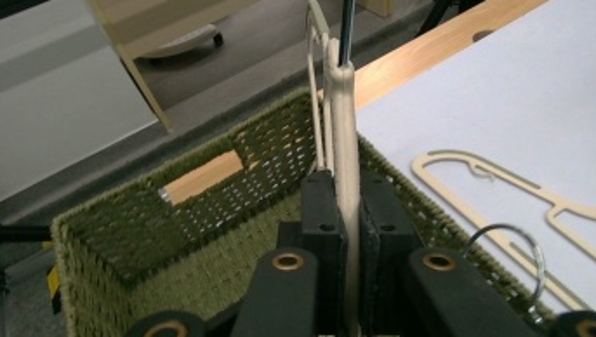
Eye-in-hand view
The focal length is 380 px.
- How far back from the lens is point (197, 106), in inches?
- around 63.8 inches
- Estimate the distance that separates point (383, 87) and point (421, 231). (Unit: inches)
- around 13.1 inches
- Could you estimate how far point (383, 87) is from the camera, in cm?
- around 56.9 centimeters
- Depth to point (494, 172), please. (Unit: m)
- around 0.409 meters
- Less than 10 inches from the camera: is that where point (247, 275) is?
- no
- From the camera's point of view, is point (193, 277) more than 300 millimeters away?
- yes
